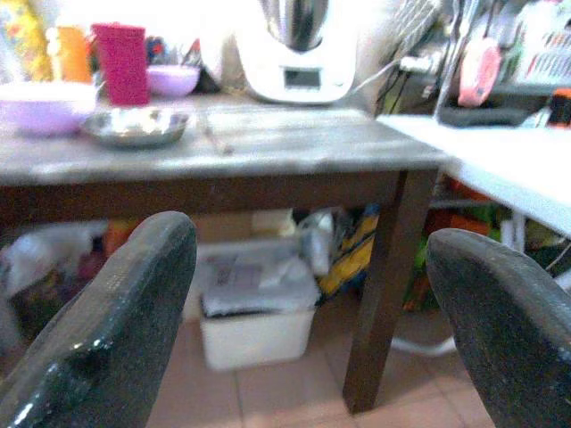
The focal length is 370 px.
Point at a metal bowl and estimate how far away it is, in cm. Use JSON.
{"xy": [136, 125], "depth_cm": 55.2}
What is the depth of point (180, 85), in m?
0.847
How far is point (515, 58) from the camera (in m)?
0.896
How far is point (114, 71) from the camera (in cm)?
71.5
